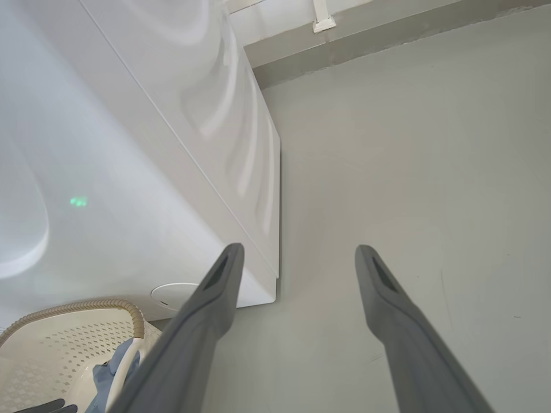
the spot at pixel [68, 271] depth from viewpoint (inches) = 13.0
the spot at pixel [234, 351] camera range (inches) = 15.2
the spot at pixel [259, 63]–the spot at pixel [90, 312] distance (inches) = 28.1
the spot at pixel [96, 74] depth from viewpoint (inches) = 6.9
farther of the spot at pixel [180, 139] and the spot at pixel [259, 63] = spot at pixel [259, 63]
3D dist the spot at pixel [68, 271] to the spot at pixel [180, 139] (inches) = 8.8
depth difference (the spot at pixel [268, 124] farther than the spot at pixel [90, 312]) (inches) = 7.2
